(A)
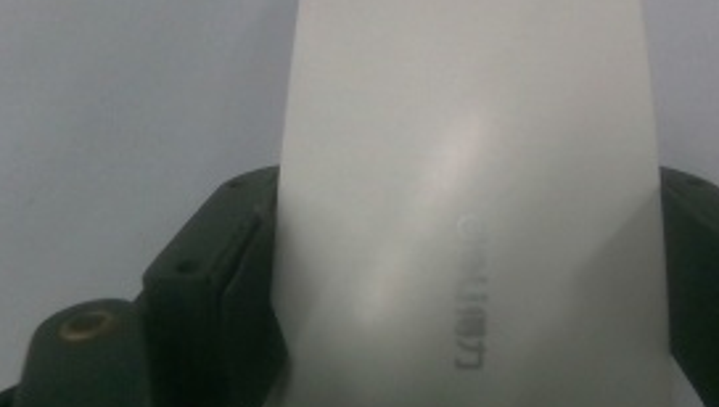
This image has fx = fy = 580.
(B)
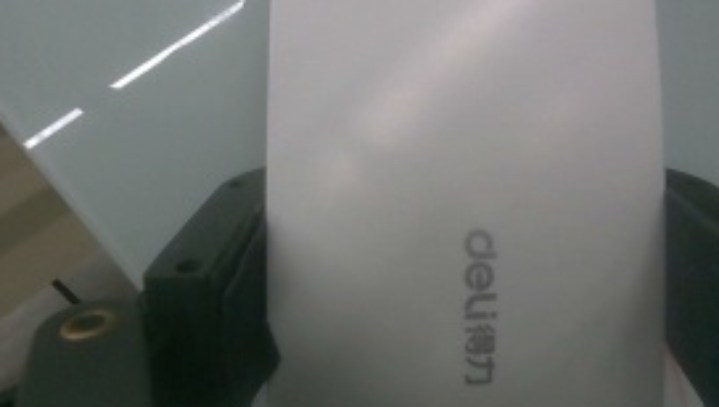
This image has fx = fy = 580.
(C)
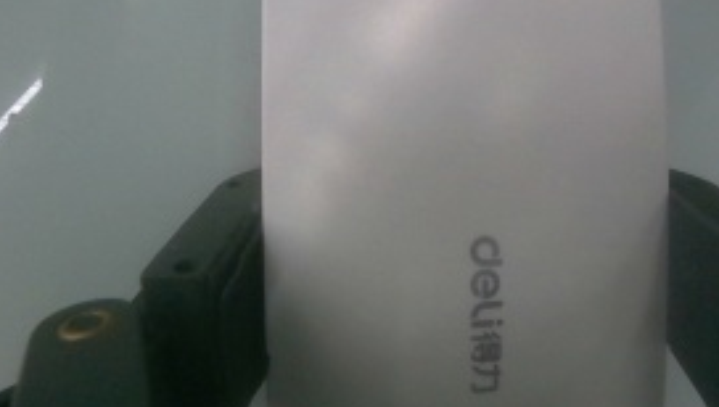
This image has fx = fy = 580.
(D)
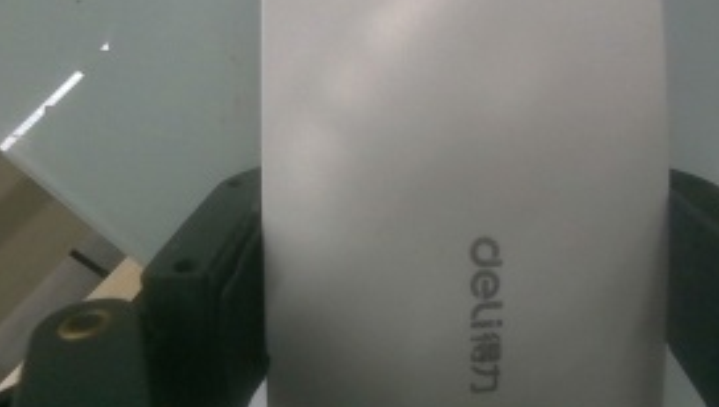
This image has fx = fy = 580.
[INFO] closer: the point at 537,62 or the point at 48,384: the point at 48,384
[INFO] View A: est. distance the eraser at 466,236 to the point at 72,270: 9.0cm
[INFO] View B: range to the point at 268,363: 8.7cm
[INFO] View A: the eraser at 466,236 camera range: 8.5cm
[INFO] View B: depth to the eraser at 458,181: 8.5cm
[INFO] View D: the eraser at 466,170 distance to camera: 8.3cm
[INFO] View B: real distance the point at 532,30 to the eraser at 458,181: 2.6cm
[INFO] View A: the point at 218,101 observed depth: 13.3cm
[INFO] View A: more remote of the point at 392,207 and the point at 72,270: the point at 72,270
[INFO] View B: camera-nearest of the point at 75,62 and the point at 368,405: the point at 368,405
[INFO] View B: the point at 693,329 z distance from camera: 8.0cm
